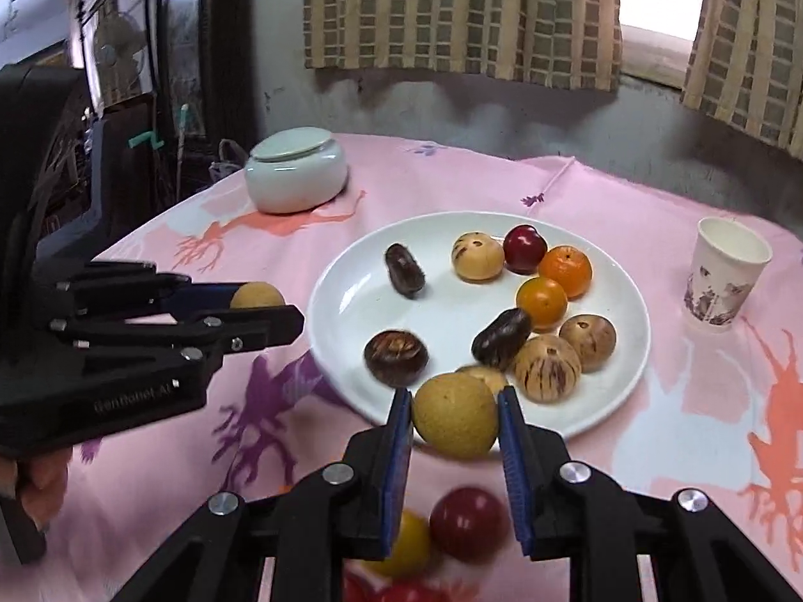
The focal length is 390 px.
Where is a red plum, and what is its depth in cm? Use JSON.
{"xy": [524, 248], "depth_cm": 33.8}
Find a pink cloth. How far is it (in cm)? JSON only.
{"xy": [687, 432], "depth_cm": 22.2}
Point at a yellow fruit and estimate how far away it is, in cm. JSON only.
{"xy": [409, 544], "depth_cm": 15.5}
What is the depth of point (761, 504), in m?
0.17
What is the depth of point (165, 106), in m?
1.22
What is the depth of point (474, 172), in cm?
52.5
